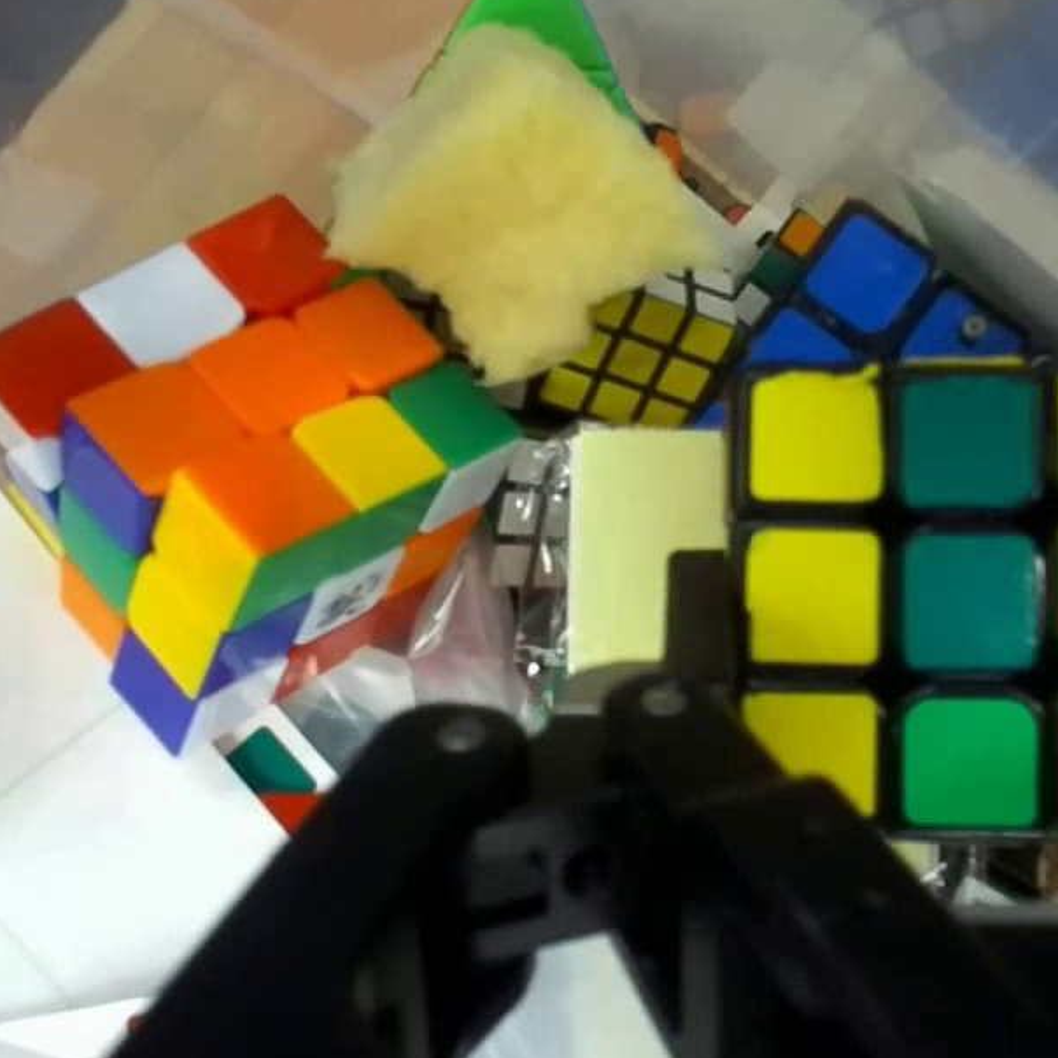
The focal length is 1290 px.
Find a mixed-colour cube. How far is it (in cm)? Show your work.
Pixel: (960, 494)
Edges: (959, 362), (975, 833)
Size in pixels = sqrt((975 - 959)^2 + (833 - 362)^2) = 471 px
True size ≈ 5.5 cm
Depth = focal length * true size / size in pixels = 1290 * 5.5 / 471 = 15.1 cm
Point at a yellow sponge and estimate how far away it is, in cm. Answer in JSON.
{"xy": [508, 197], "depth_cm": 18.6}
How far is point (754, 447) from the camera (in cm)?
15.3
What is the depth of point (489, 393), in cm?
21.3
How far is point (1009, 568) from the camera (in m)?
0.151
